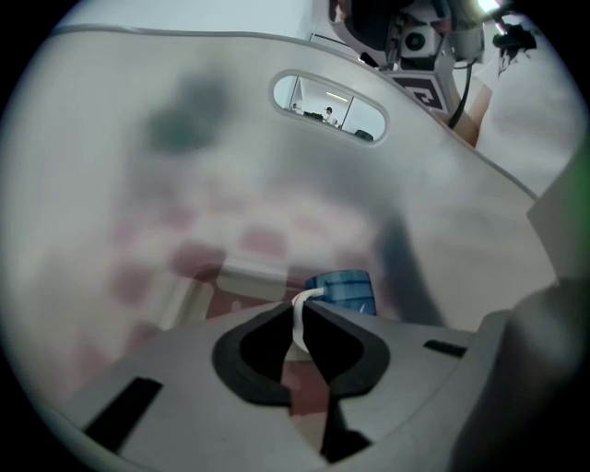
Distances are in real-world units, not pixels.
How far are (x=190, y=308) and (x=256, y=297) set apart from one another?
3.39 inches

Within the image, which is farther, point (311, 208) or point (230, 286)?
point (311, 208)

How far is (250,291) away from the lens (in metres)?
0.17

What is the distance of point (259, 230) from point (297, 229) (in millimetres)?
69

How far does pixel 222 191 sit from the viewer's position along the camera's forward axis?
0.25 m

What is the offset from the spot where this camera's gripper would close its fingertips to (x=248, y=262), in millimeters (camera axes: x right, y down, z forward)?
(-74, -14, 87)

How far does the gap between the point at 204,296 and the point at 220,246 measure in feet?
0.25

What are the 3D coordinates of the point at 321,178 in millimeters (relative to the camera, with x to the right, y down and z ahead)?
(57, -116, 268)

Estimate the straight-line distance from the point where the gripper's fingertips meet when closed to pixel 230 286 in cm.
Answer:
11.0

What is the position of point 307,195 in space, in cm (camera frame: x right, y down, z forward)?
(3.0, -8.2, 28.1)

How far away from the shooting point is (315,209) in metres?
0.29

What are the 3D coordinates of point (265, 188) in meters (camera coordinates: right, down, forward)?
(-0.056, -0.093, 0.264)

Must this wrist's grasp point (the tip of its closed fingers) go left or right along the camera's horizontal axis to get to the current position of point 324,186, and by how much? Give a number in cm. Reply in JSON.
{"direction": "right", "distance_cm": 5.6}

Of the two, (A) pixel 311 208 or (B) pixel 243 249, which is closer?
(B) pixel 243 249

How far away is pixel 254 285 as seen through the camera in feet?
0.59

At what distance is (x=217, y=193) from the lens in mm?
247

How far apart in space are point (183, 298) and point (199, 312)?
29 millimetres

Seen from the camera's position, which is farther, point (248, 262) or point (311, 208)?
point (311, 208)

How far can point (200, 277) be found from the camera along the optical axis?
0.17 m

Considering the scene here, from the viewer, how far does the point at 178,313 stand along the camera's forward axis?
0.416 ft

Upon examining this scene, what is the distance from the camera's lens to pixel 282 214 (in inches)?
10.39

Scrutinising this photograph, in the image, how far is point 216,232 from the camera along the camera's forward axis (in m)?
0.21

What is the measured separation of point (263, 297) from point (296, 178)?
22.0 centimetres

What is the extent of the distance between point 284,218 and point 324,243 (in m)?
0.09
